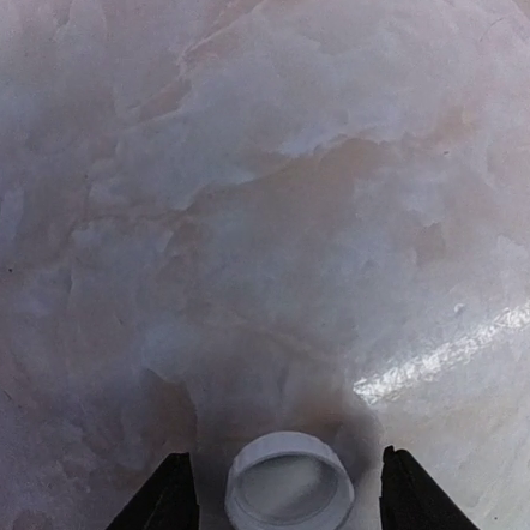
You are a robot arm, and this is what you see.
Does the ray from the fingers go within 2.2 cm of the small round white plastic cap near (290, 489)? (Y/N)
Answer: Y.
